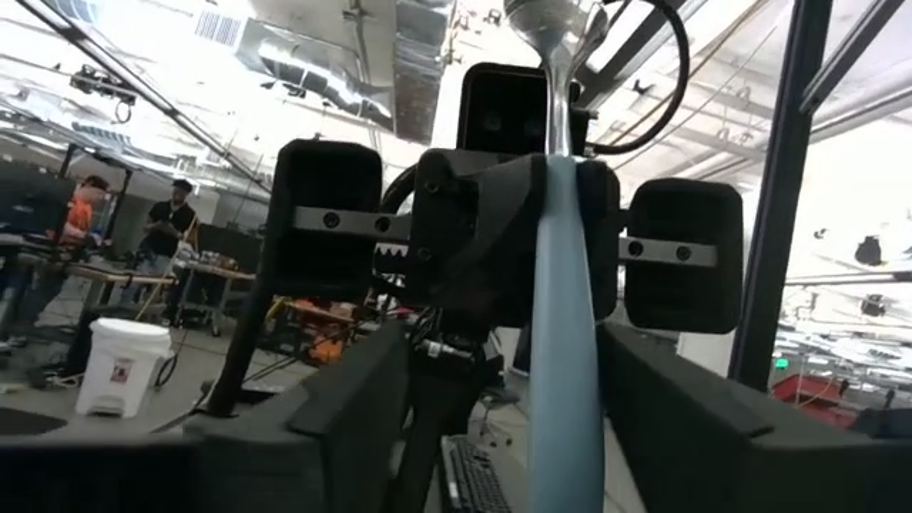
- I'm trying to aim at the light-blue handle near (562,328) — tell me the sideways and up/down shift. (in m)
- 0.011 m to the right / 0.010 m up
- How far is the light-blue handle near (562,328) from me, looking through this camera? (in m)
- 0.094 m
